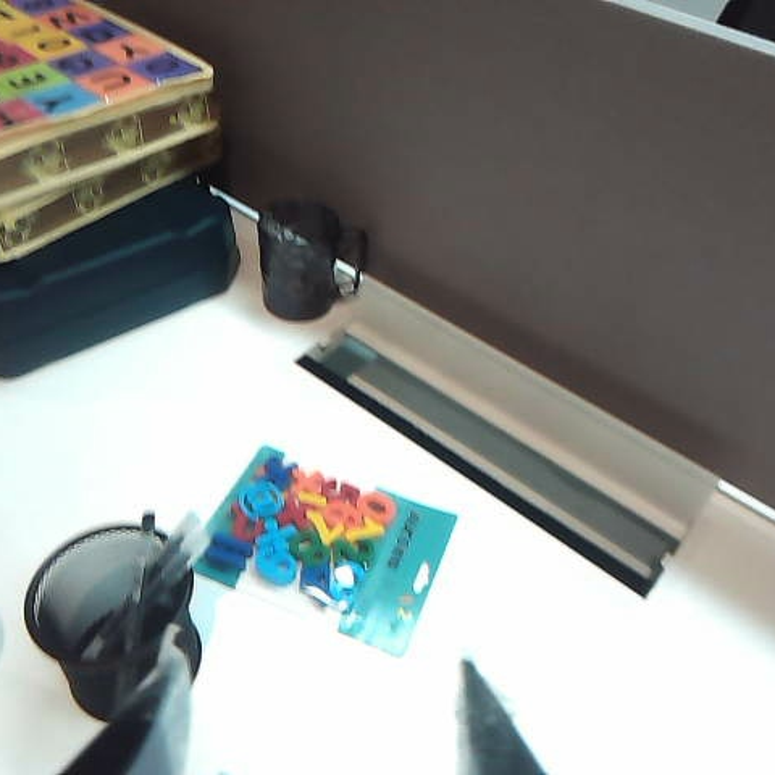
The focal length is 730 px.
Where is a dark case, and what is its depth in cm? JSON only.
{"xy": [160, 254], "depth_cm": 67.5}
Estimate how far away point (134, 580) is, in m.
0.465
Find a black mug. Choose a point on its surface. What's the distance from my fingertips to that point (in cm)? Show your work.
Where the fingertips would meet: pixel (318, 671), depth: about 9.6 cm
Black mug: pixel (307, 249), depth: about 68.7 cm
Ahead = object depth - fingertip depth = 68.7 - 9.6 = 59.1 cm
Right of the fingertips: about -6.6 cm
Down from the fingertips: about -16.4 cm
Straight-line distance = sqrt(ahead^2 + right^2 + down^2) = sqrt(59.1^2 + (-6.6)^2 + (-16.4)^2) = 61.7 cm
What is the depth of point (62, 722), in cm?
45.8
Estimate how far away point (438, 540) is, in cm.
57.5
